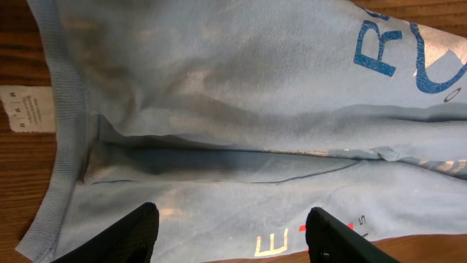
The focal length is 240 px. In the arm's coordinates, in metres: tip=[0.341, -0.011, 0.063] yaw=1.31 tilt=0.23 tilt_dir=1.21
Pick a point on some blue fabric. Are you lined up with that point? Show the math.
Blue fabric: at (241, 109)
Going straight down, the gripper lands at: (211, 141)
Gap right in the picture ≈ 0.018 m
Gap up in the picture ≈ 0.021 m
Picture right, in the arm's axes = (cos(yaw), sin(yaw)) = (cos(1.31), sin(1.31)) = (0.258, 0.966)
Picture up, in the arm's axes = (-sin(yaw), cos(yaw)) = (-0.966, 0.258)
Move = gap right × picture right + gap up × picture up = 0.018 × (0.258, 0.966) + 0.021 × (-0.966, 0.258) = (-0.016, 0.023) m
Target = tip + move = (0.341, -0.011) + (-0.016, 0.023) = (0.325, 0.012) m
Distance to move = √((-0.016)² + 0.023²) = 0.028 m
Lined up (within 0.02 m)? 0.028 ≥ 0.02, so no
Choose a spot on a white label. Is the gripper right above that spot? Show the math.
White label: at (26, 108)
Going straight down, the gripper lands at: (211, 141)
Gap right in the picture ≈ -0.098 m
Gap up in the picture ≈ 0.026 m
Picture right, in the arm's axes = (cos(yaw), sin(yaw)) = (cos(1.31), sin(1.31)) = (0.258, 0.966)
Picture up, in the arm's axes = (-sin(yaw), cos(yaw)) = (-0.966, 0.258)
Move = gap right × picture right + gap up × picture up = -0.098 × (0.258, 0.966) + 0.026 × (-0.966, 0.258) = (-0.050, -0.088) m
Target = tip + move = (0.341, -0.011) + (-0.050, -0.088) = (0.291, -0.099) m
Distance to move = √((-0.050)² + (-0.088)²) = 0.101 m
Lined up (within 0.02 m)? 0.101 ≥ 0.02, so no
